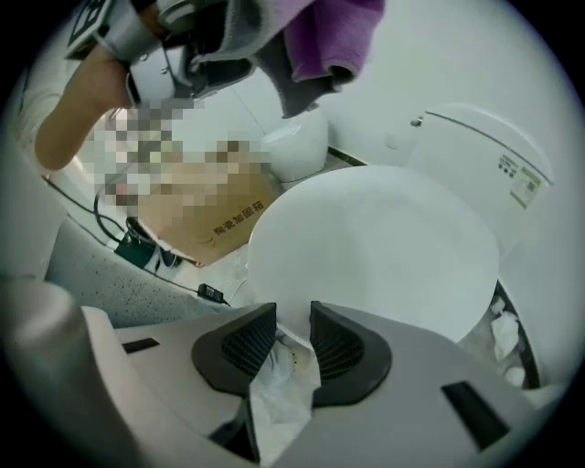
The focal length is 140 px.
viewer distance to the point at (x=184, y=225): 65 cm
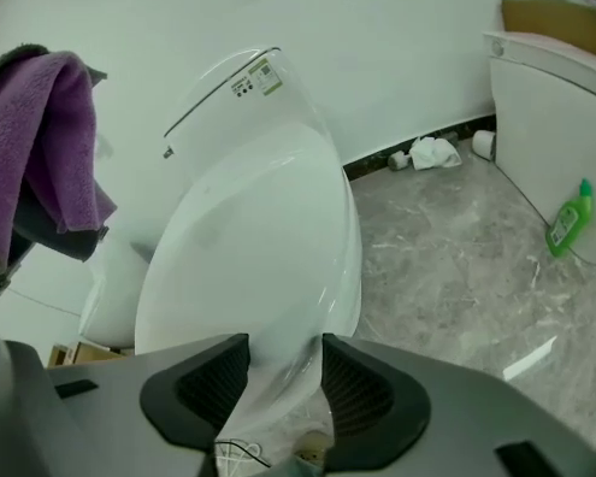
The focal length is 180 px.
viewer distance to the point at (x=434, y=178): 64 cm
